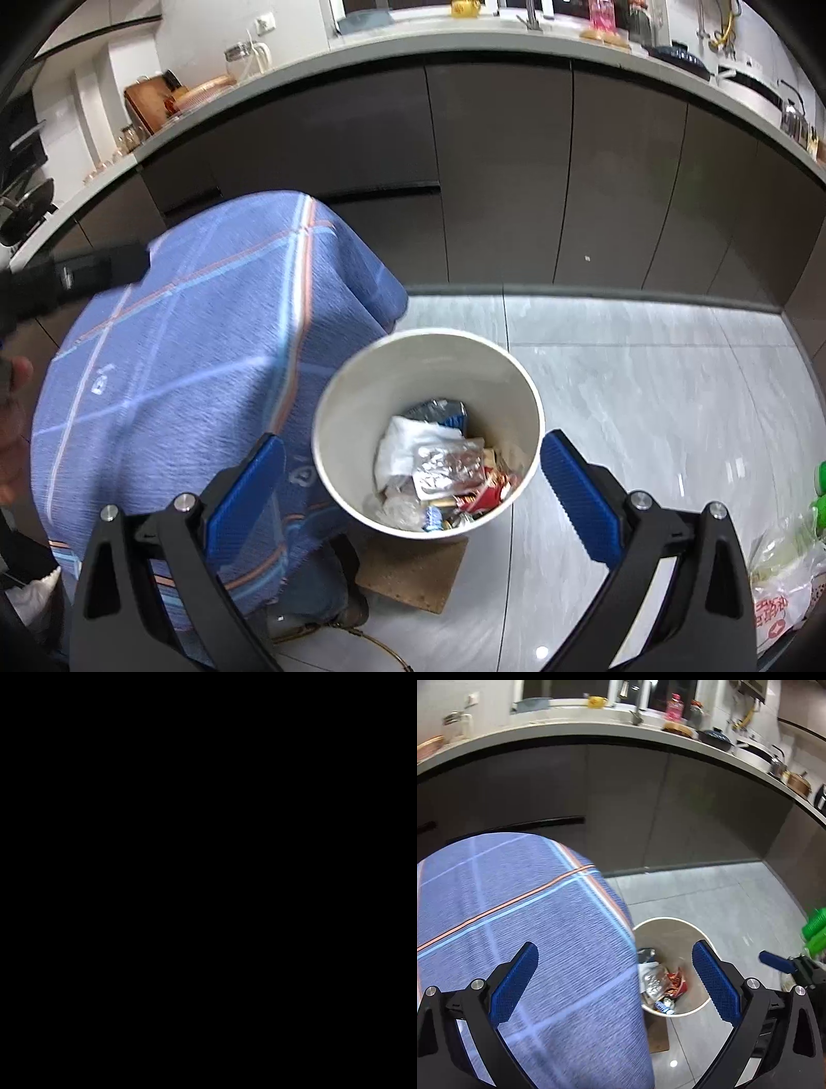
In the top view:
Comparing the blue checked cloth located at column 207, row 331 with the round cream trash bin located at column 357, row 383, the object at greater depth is the round cream trash bin.
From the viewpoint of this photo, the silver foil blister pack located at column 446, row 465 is 35.4 cm away.
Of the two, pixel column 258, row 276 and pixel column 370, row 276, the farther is pixel column 370, row 276.
